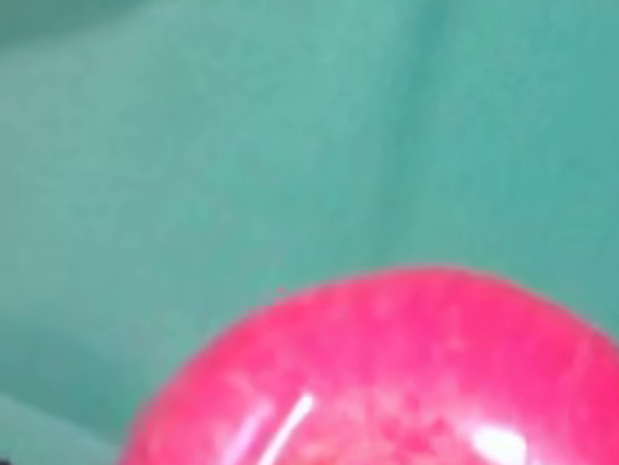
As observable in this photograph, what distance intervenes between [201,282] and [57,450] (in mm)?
35

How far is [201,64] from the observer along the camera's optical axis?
0.19 m

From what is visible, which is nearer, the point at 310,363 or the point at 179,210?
the point at 310,363

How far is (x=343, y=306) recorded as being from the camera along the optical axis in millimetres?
114

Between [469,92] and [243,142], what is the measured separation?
0.129 feet

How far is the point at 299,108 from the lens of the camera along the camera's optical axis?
18.4cm

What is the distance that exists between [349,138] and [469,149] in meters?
0.02

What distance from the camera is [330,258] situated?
0.18 meters

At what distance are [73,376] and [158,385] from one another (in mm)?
14

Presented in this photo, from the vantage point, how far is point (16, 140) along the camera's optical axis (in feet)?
0.61

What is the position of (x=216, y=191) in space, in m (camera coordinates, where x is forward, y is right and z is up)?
(0.182, -0.015, 0.007)

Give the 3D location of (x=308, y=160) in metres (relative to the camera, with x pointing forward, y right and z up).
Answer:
(0.182, 0.000, 0.012)

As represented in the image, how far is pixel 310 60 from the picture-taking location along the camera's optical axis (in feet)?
0.61

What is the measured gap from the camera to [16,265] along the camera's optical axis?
0.18 m

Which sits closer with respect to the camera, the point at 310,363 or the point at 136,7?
the point at 310,363

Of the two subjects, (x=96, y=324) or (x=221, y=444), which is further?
(x=96, y=324)

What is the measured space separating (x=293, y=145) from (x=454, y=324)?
0.08 metres

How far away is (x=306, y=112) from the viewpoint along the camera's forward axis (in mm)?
184

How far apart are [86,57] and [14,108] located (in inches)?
0.57

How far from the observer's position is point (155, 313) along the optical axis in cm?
17.9

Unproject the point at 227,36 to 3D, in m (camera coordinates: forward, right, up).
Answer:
(0.187, -0.014, 0.034)
